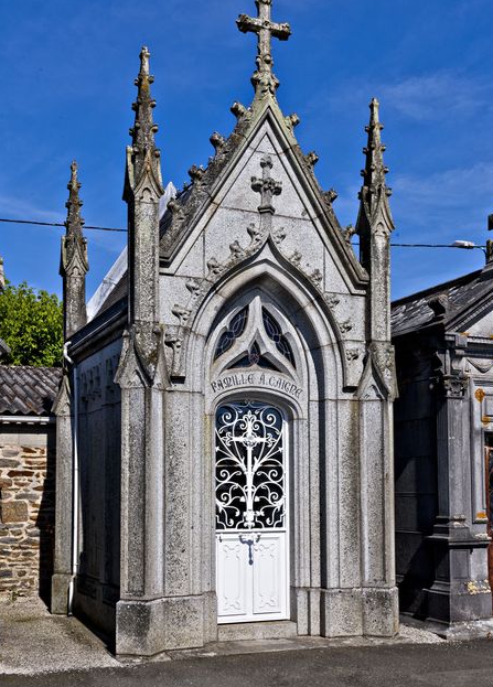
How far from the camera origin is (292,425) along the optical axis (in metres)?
12.0

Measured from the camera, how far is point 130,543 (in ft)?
34.4

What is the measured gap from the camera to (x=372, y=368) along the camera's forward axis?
1198cm

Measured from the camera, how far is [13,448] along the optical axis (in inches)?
599

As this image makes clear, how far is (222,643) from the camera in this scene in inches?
433

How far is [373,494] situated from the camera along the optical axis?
11.8m

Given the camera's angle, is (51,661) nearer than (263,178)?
Yes

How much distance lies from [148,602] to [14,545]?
17.9ft

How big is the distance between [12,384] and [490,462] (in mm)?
8342

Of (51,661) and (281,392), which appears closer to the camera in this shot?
(51,661)

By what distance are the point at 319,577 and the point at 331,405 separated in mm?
2220

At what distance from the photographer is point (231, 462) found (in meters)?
11.7

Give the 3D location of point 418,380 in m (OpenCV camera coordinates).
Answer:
(2.52, 0.55, 13.29)

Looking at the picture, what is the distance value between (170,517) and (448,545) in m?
4.01

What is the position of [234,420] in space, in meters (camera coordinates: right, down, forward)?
(-0.16, 1.00, 11.75)

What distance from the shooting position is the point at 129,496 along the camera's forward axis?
10545 mm

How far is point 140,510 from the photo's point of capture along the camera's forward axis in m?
10.5

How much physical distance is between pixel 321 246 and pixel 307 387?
1898mm

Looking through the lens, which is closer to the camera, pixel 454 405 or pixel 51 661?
pixel 51 661

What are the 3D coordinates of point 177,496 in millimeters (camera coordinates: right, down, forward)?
(-823, 1816, 10742)

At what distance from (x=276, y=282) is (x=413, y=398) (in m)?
3.02
